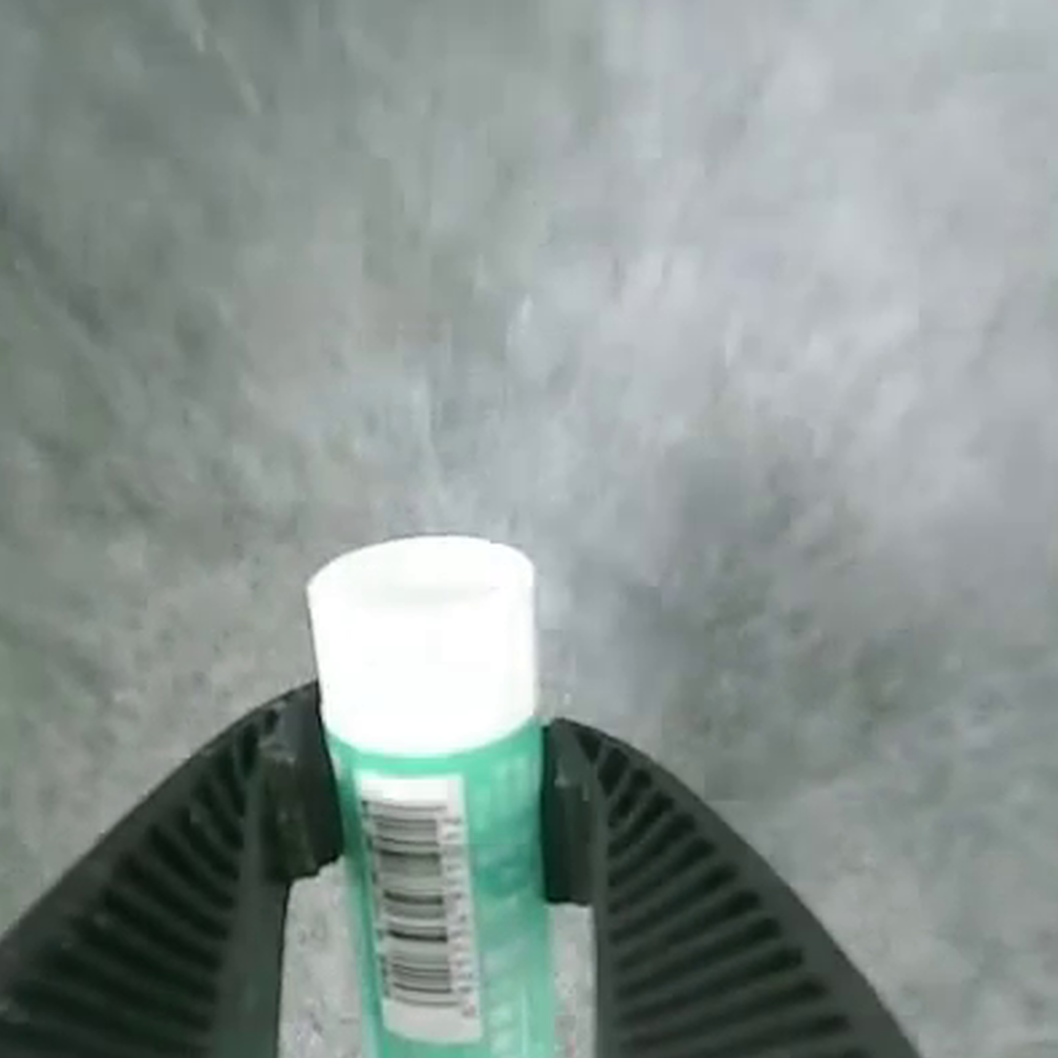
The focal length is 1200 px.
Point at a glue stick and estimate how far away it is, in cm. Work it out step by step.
Location: (421, 622)
Opposite edges: (346, 868), (538, 858)
Size in pixels = sqrt((538 - 346)^2 + (868 - 858)^2) = 192 px
True size ≈ 1.9 cm
Distance = focal length * true size / size in pixels = 1200 * 1.9 / 192 = 11.9 cm
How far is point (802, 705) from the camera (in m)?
0.197
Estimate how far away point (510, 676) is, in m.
0.117
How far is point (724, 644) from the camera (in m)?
0.196
